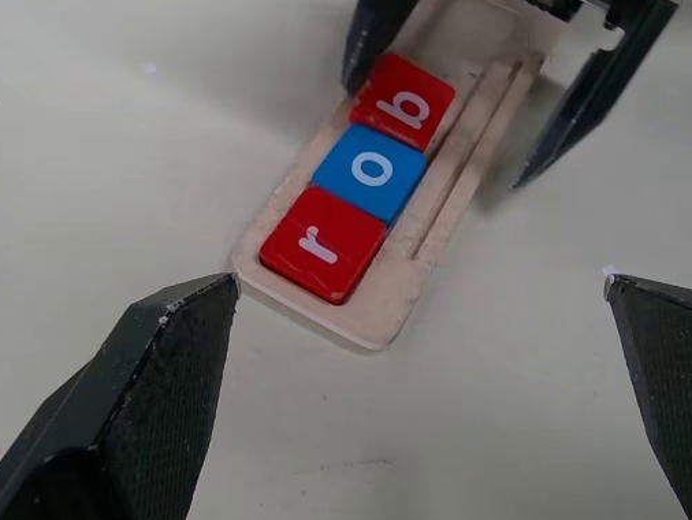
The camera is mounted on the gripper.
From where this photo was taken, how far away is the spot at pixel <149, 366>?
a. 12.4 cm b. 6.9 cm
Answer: b
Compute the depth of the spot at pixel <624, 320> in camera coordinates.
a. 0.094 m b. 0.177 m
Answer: a
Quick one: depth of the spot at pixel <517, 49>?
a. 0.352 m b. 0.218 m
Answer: b
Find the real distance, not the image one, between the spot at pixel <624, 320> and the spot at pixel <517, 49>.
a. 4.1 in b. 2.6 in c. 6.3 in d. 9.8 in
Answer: c
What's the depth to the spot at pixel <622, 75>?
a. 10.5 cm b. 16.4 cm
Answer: b
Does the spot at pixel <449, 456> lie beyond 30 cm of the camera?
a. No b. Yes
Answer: a
